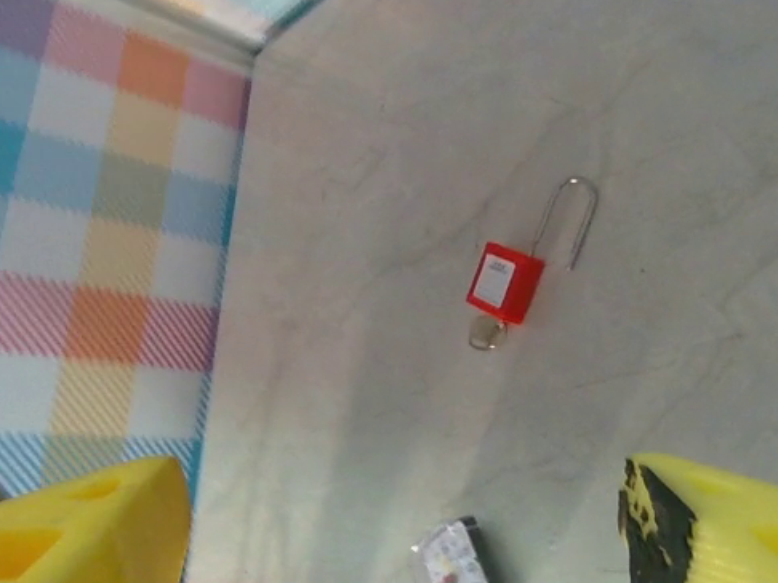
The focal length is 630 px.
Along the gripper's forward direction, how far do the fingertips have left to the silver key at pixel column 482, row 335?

29.7 centimeters

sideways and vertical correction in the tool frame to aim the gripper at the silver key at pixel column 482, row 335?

6.0 centimeters right; 17.2 centimeters down

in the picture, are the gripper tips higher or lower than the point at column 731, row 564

higher

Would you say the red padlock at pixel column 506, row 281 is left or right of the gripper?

right

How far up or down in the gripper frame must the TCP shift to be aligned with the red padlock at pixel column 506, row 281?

12.5 centimeters down

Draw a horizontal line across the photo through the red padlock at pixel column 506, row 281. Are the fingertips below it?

yes

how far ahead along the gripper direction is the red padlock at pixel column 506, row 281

28.9 centimeters

